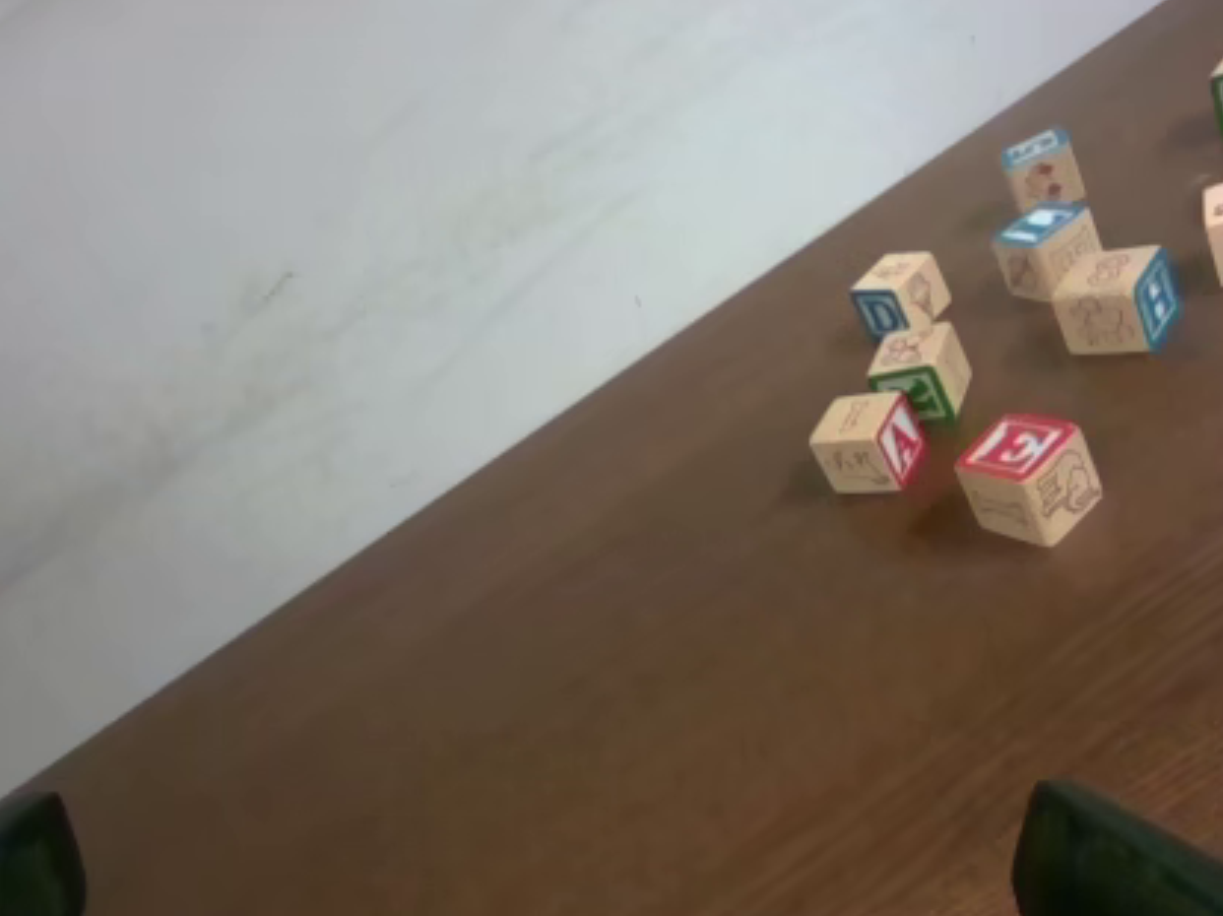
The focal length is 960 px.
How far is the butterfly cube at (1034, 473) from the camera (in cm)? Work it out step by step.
Actual size ≈ 4.5 cm
Edge pixels: (983, 525), (1077, 431)
Size in pixels = √((1077 - 983)² + (525 - 431)²) = 133 px
Distance from the camera = focal length · actual size / size in pixels = 960 · 4.5 / 133 = 32.5 cm
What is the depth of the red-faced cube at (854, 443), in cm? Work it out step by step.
Actual size ≈ 4.6 cm
Edge pixels: (810, 443), (923, 443)
Size in pixels = 923 - 810 = 113 px
Distance from the camera = focal length · actual size / size in pixels = 960 · 4.6 / 113 = 39.1 cm
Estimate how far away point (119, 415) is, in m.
0.579
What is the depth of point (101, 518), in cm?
60.1
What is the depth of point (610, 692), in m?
0.393
